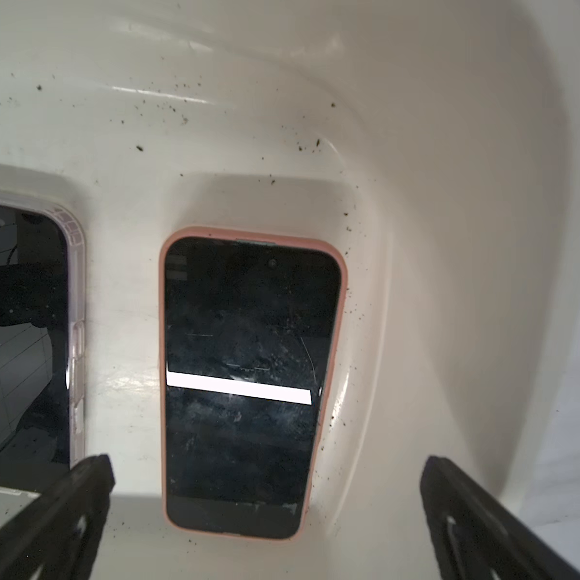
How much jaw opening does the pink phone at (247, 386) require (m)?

0.076 m

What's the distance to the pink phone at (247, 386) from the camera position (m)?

0.147 m

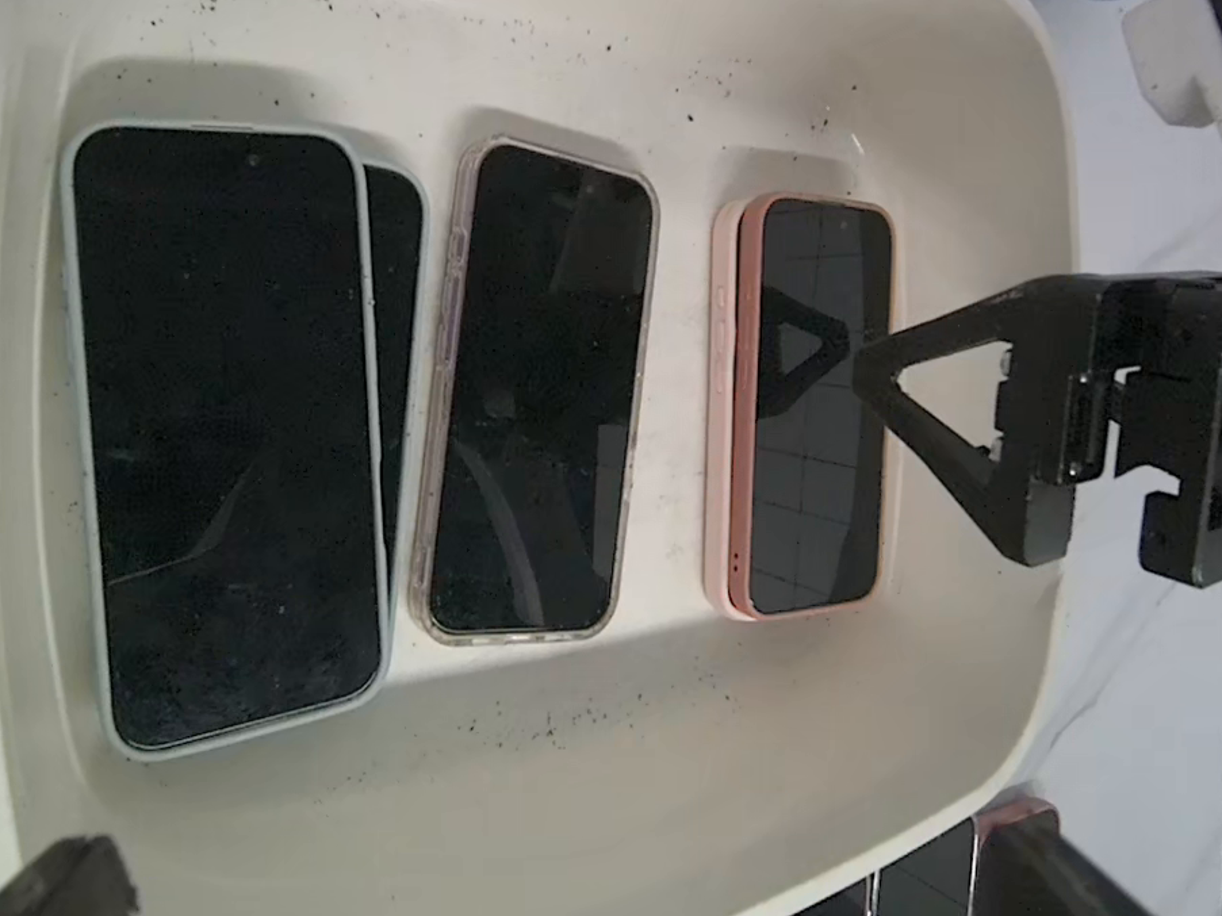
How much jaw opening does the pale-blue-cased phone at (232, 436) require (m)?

0.069 m

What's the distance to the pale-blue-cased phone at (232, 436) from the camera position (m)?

0.236 m

